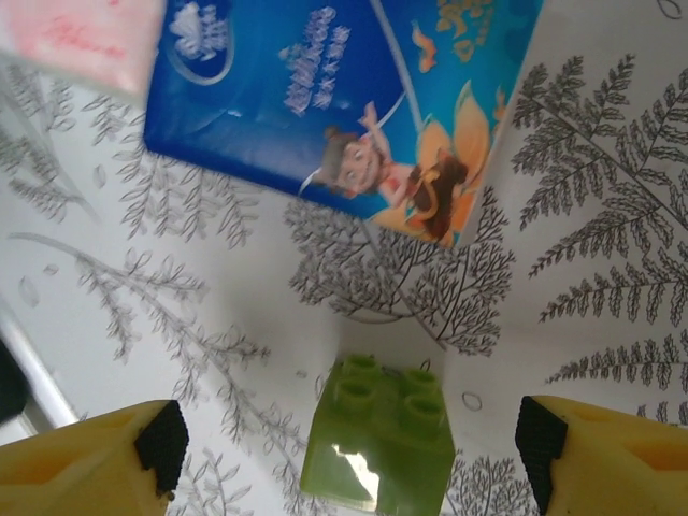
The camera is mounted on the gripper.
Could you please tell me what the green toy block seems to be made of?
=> Shiny hard plastic.
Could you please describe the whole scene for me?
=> A blue packet with a cartoon figure and a green studded toy block lie on a pale surface printed with dark leaves and branches. Part of a pink and white item shows at the top left. Two yellow gripper fingers with black tips reach in from the lower left and right.
To get the tool pointing straight at the flat glossy packet @ (344, 108), which way do I go and by how much?
=> 0.2 cm to the left; 6.3 cm up.
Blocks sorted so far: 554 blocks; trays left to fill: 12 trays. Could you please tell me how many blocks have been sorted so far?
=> So far, 554 blocks have been sorted.
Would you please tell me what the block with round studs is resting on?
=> The block is resting on a pale surface printed with leaves and branches.
